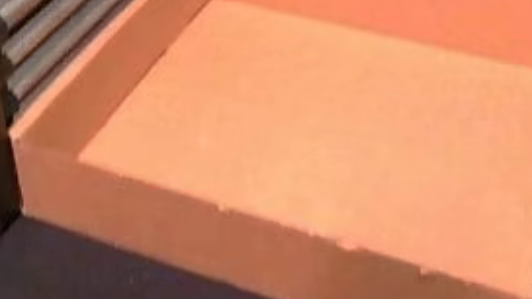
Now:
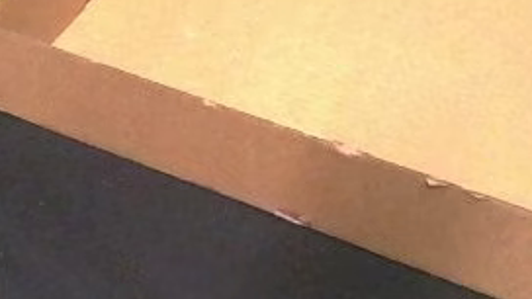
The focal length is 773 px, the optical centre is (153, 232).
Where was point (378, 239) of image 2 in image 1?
out of view
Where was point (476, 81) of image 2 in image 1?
[465, 177]
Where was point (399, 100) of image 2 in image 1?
[396, 198]
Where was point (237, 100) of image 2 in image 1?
[248, 203]
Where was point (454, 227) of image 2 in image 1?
out of view
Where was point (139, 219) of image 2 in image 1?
out of view
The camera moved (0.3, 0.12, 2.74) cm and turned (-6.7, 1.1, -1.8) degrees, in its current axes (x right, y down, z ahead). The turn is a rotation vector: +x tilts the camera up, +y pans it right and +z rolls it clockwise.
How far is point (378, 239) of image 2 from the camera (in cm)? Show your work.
Same point in image 1: out of view, so can't triangulate
Estimated depth ≈ 23.5 cm
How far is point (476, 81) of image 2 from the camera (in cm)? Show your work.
Same point in image 1: (465, 177)
Lens distortion: small
With the camera's turn undone = (465, 177) rotated by (6.7, -1.1, 1.8) degrees = (455, 96)
Parallax in x = 455 − 476 = -21 px
Pixels from centre = 455 − 153 = 302 px
Depth = (focal length × move right − pixels from centre × move ahead) ÷ parallax = (773 × 0.3 − 302 × 2.74) ÷ (-21) = (231.9 − 827.48) ÷ (-21) = -595.58 ÷ (-21) = 28.4 cm
